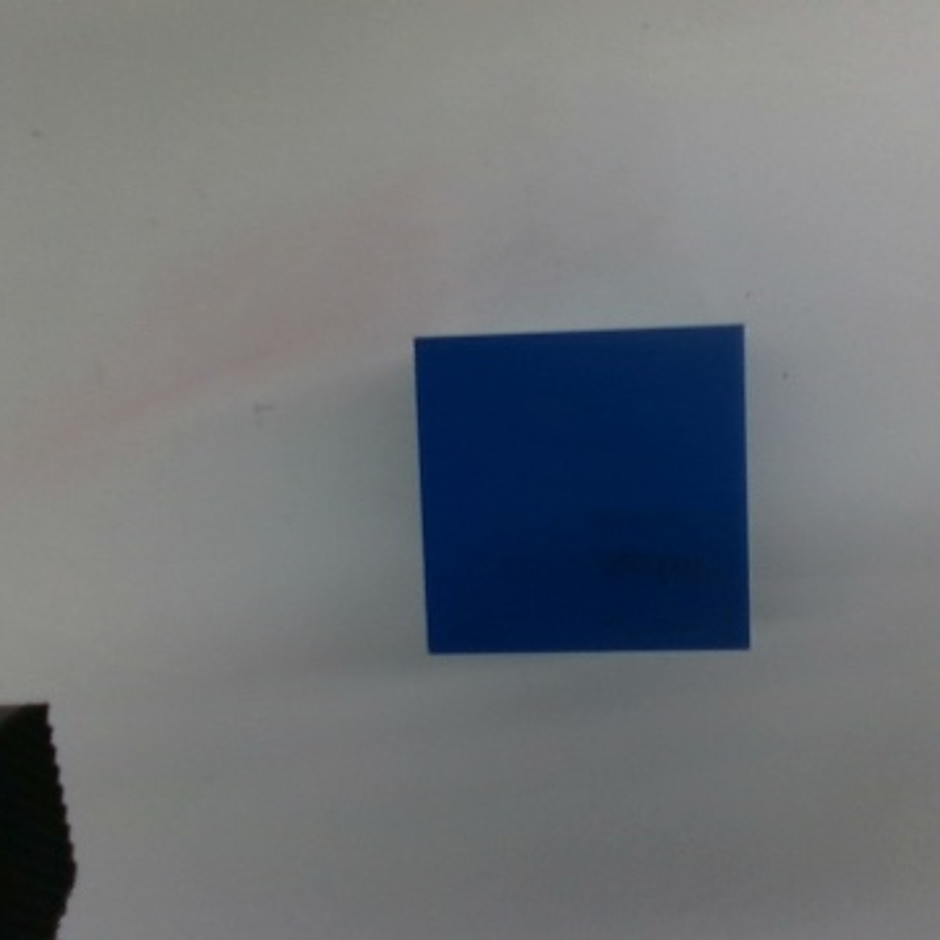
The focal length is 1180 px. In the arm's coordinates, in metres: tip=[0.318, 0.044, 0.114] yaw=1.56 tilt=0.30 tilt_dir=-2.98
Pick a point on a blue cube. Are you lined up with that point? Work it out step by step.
Blue cube: pixel (580, 426)
Spot straight below the gripper: (567, 675)
Error right in the image ≈ 0.002 m
Error up in the image ≈ 0.036 m
Image right, in the arm's axes = (cos(yaw), sin(yaw)) = (cos(1.56), sin(1.56)) = (0.011, 1.000)
Image up, in the arm's axes = (-sin(yaw), cos(yaw)) = (-1.000, 0.011)
Move = error right × image right + error up × image up = 0.002 × (0.011, 1.000) + 0.036 × (-1.000, 0.011) = (-0.036, 0.002) m
Goal = tip + move = (0.318, 0.044) + (-0.036, 0.002) = (0.282, 0.046) m
Length of the move = √((-0.036)² + 0.002²) = 0.036 m
Lined up (within 0.02 m)? 0.036 ≥ 0.02, so no
